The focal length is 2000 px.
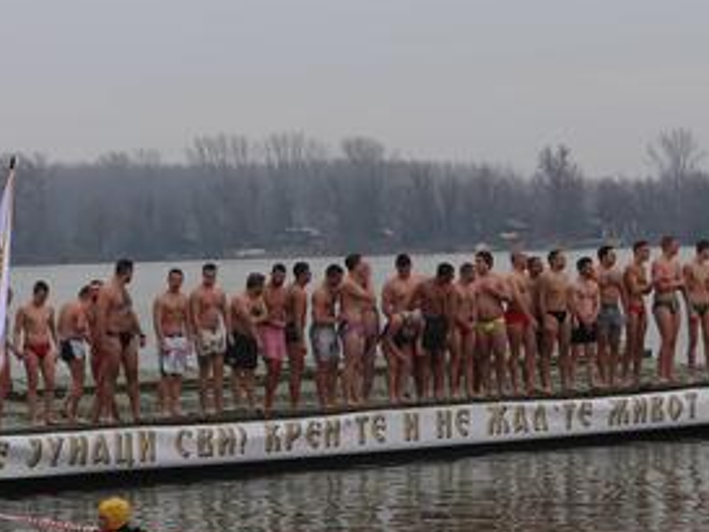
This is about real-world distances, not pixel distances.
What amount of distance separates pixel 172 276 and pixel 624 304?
6.72 metres

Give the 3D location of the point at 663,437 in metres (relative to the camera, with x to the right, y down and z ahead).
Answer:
(4.11, 2.28, 26.63)

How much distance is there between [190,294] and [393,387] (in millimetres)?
3157

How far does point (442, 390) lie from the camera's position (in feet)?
86.0

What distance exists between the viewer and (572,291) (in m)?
25.9

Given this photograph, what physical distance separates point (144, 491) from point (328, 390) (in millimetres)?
3230

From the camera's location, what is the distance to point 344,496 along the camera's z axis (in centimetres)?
2185

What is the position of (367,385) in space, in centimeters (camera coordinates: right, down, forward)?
(17, 154, 2583)

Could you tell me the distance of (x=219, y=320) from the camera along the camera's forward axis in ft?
78.5

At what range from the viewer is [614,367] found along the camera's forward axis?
2704cm

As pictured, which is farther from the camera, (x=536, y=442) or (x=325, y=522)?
(x=536, y=442)

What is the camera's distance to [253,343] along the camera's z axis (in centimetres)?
2401

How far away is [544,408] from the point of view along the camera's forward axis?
997 inches

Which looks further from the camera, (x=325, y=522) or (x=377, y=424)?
(x=377, y=424)

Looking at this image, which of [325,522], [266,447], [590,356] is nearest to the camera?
[325,522]

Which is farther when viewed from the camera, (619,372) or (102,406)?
(619,372)

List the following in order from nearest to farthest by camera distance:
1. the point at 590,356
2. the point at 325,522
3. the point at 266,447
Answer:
the point at 325,522, the point at 266,447, the point at 590,356

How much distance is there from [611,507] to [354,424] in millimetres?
4380

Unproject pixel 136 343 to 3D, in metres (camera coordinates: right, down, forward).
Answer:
(-2.59, 0.92, 23.67)

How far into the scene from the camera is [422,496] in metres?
21.7

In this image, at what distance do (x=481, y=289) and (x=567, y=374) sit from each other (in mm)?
2212

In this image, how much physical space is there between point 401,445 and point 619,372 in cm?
562

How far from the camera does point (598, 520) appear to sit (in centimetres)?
1971
